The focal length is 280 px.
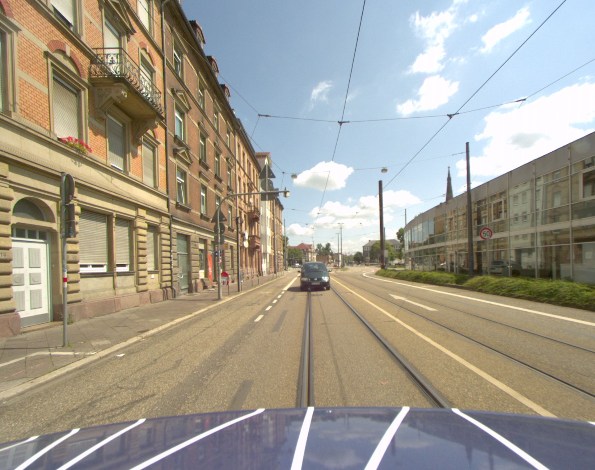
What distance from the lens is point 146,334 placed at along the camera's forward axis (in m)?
7.07

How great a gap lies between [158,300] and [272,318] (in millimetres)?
6442

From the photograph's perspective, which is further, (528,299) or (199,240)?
(199,240)

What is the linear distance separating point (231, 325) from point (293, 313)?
2.14m

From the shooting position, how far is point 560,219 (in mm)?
14508

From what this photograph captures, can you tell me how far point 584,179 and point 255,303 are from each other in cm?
1938

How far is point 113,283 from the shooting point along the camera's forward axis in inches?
394

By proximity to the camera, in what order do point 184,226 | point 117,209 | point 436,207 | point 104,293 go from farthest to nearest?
1. point 436,207
2. point 184,226
3. point 117,209
4. point 104,293

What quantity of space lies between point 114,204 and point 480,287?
51.8 ft

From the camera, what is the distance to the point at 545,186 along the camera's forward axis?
1540cm

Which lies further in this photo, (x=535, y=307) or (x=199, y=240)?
(x=199, y=240)

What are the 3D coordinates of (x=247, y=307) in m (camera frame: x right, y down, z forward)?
(-2.07, 3.04, 11.60)

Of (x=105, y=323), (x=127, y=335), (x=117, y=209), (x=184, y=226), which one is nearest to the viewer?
(x=127, y=335)

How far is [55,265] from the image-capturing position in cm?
794

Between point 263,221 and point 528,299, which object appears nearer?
point 528,299

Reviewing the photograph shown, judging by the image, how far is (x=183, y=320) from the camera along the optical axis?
8944 millimetres

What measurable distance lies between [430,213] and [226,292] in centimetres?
2367

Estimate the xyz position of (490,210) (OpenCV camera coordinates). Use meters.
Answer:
(14.00, -1.70, 20.01)

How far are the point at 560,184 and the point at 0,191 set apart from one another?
2189 cm

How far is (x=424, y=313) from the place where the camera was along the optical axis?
27.4 feet

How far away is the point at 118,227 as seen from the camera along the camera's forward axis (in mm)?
10869

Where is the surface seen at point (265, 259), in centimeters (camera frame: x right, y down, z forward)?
(-473, 388, 4269)

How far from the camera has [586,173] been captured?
12862mm
